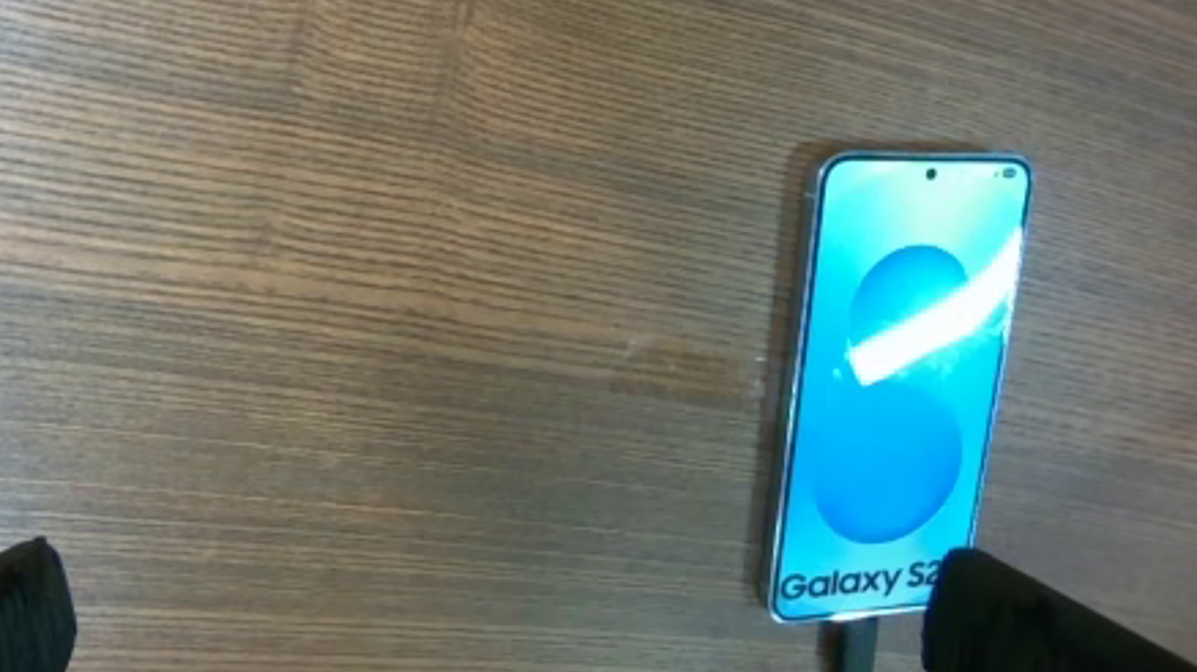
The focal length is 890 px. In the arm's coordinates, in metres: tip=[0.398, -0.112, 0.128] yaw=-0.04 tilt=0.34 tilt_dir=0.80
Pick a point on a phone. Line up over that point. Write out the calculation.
Phone: at (922, 211)
Where the gripper would land: (383, 299)
Error right in the picture ≈ 0.151 m
Error up in the picture ≈ 0.021 m
Picture right, in the arm's axes = (cos(yaw), sin(yaw)) = (cos(-0.04), sin(-0.04)) = (0.999, -0.040)
Picture up, in the arm's axes = (-sin(yaw), cos(yaw)) = (0.040, 0.999)
Move = error right × picture right + error up × picture up = 0.151 × (0.999, -0.040) + 0.021 × (0.040, 0.999) = (0.152, 0.015) m
Target = tip + move = (0.398, -0.112) + (0.152, 0.015) = (0.550, -0.097) m
Distance to move = √(0.152² + 0.015²) = 0.153 m
Lined up before the move (within 0.02 m)? 0.153 ≥ 0.02, so no
